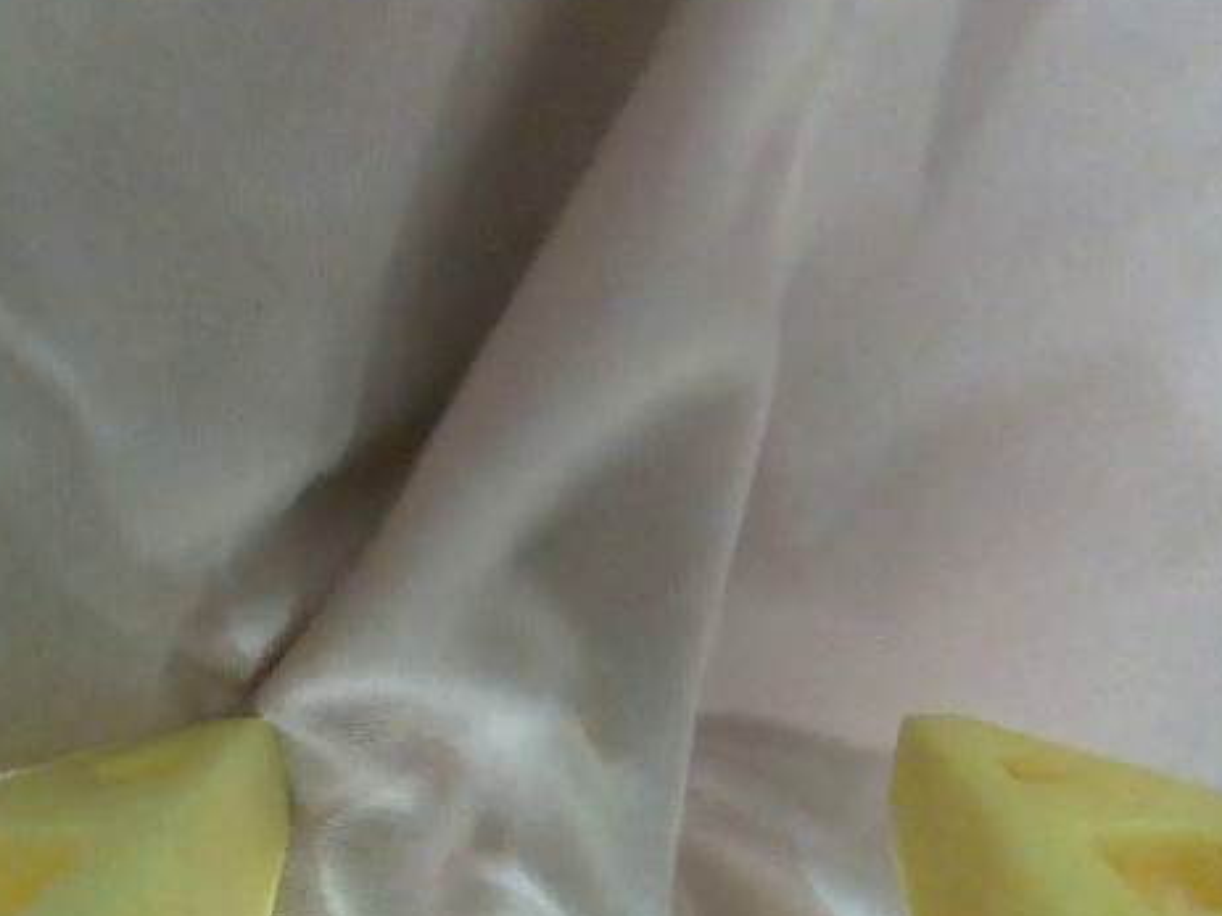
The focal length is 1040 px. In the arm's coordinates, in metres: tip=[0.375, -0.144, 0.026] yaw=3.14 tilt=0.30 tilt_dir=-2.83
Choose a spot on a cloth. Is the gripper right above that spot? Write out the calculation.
Cloth: pixel (587, 283)
Spot straight below the gripper: (566, 725)
Gap right in the picture ~ 0.003 m
Gap up in the picture ~ 0.043 m
Picture right, in the arm's axes = (cos(yaw), sin(yaw)) = (cos(3.14), sin(3.14)) = (-1.000, 0.002)
Picture up, in the arm's axes = (-sin(yaw), cos(yaw)) = (-0.002, -1.000)
Move = gap right * picture right + gap up * picture up = 0.003 * (-1.000, 0.002) + 0.043 * (-0.002, -1.000) = (-0.003, -0.043) m
Goal = tip + move = (0.375, -0.144) + (-0.003, -0.043) = (0.372, -0.187) m
Distance to move = sqrt((-0.003)**2 + (-0.043)**2) = 0.043 m
Lined up (within 0.02 m)? 0.043 >= 0.02, so no
